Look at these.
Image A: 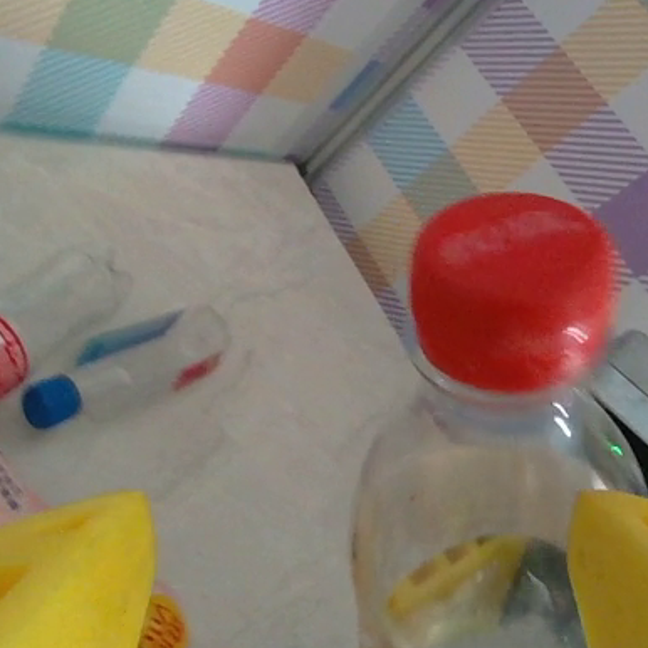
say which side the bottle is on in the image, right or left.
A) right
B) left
B) left
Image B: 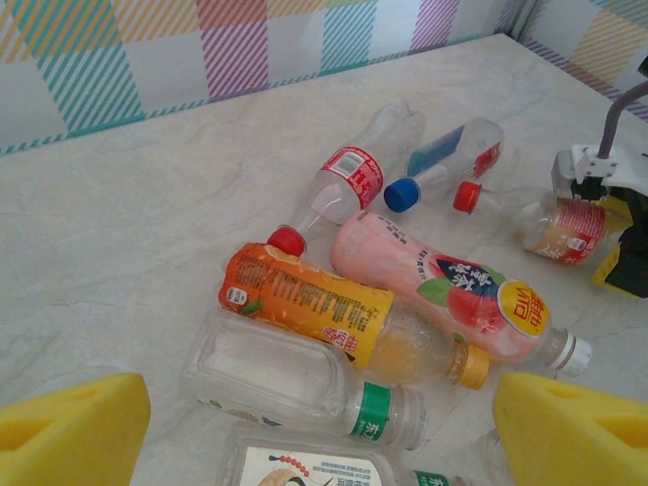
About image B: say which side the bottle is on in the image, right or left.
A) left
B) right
B) right
